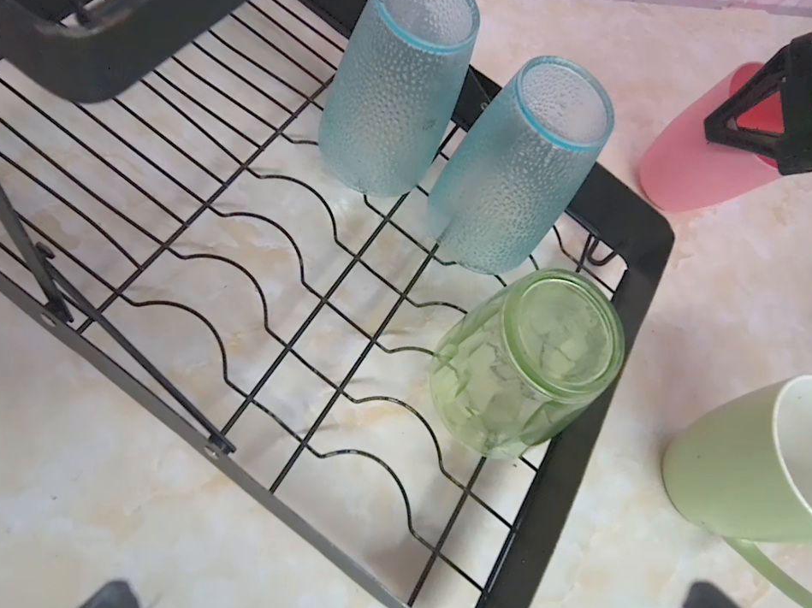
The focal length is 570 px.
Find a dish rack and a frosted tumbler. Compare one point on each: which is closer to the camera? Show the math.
Dish rack: pixel (45, 68), depth: about 10.8 cm
Frosted tumbler: pixel (405, 61), depth: about 29.5 cm
Compare the depths: 10.8 < 29.5
Answer: dish rack
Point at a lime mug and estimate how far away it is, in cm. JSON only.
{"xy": [781, 468], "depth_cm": 29.6}
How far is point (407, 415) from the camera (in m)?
0.34
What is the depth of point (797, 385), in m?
0.33
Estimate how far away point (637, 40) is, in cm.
57.2
